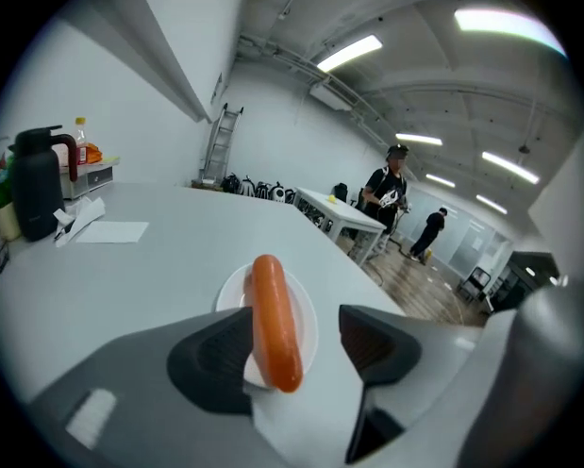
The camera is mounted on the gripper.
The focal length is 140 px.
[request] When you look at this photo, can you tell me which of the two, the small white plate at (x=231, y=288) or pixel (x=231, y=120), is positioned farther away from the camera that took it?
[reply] pixel (x=231, y=120)
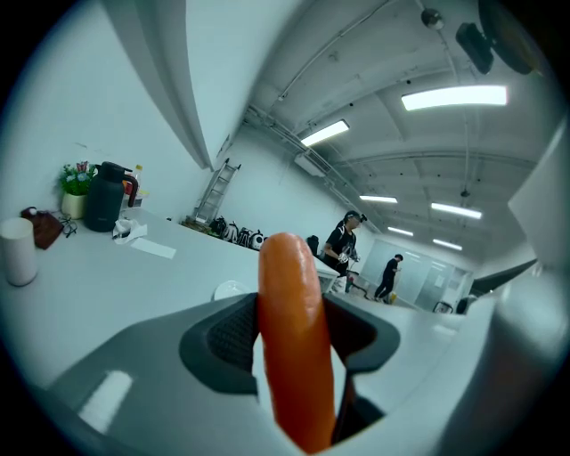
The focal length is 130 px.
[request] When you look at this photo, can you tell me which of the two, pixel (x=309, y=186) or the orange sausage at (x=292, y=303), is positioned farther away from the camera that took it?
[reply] pixel (x=309, y=186)
